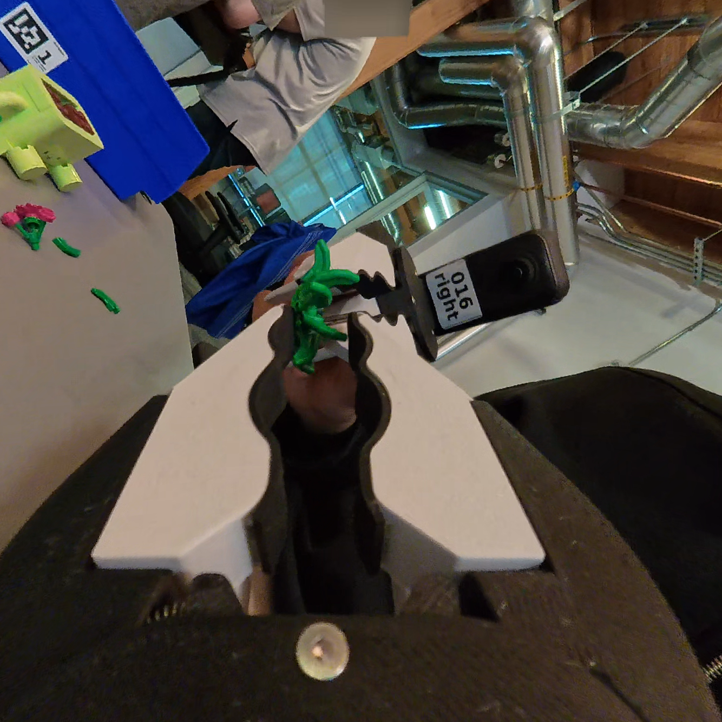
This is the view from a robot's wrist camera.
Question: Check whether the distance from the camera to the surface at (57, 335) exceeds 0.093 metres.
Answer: yes

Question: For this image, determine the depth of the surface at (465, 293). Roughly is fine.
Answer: approx. 0.28 metres

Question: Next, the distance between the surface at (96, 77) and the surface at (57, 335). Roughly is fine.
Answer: approx. 0.30 metres

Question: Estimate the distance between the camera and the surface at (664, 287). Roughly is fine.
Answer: approx. 3.11 metres

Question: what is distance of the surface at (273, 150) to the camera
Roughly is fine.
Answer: approx. 1.57 metres

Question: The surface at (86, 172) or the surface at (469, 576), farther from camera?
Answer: the surface at (86, 172)

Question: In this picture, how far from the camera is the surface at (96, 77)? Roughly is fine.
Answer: approx. 0.35 metres

